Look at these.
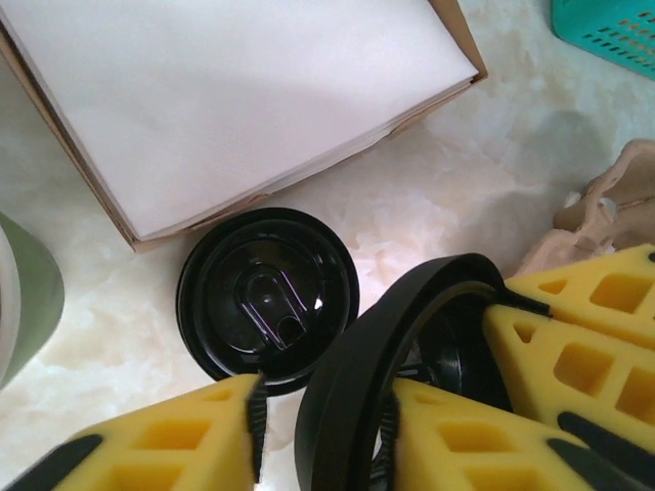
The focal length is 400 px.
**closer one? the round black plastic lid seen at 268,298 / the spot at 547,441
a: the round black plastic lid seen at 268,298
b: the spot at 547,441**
b

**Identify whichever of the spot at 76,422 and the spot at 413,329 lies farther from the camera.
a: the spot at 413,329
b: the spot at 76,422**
b

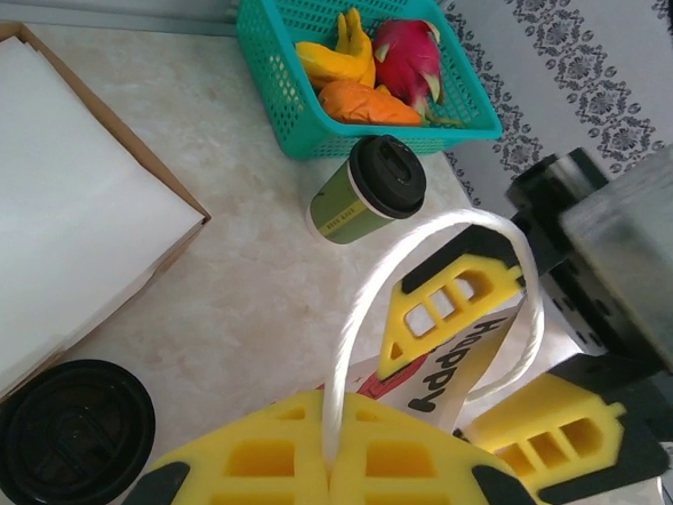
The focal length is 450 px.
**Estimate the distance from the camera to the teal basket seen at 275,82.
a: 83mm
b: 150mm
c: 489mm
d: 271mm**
c

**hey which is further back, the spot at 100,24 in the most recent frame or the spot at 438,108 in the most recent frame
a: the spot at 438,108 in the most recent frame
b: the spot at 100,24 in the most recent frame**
a

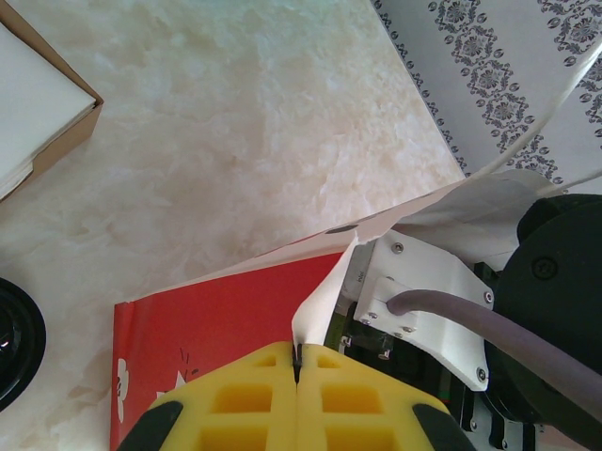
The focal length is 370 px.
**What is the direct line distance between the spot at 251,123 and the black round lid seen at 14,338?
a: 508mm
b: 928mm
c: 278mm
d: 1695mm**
c

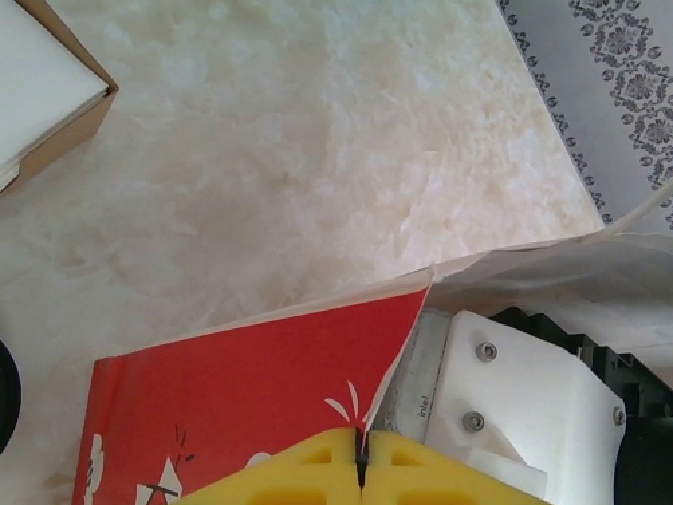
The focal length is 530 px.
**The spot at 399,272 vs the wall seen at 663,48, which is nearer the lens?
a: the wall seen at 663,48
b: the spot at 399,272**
b

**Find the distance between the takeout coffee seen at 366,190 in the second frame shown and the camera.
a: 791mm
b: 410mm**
b

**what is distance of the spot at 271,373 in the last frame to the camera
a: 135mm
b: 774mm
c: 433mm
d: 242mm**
a

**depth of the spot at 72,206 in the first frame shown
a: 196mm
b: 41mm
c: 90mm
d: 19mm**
a

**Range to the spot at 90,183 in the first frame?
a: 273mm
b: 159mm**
b

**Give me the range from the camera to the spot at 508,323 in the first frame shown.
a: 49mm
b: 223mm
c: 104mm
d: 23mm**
c

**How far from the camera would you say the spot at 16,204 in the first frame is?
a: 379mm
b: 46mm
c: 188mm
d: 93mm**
c

